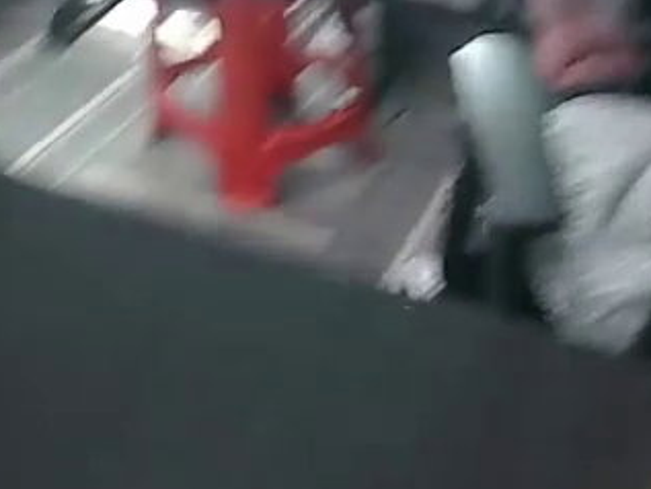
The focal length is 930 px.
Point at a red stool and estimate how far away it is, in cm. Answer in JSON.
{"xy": [257, 11], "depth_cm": 140.9}
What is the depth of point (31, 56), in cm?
179.7
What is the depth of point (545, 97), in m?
0.735
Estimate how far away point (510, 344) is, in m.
0.466
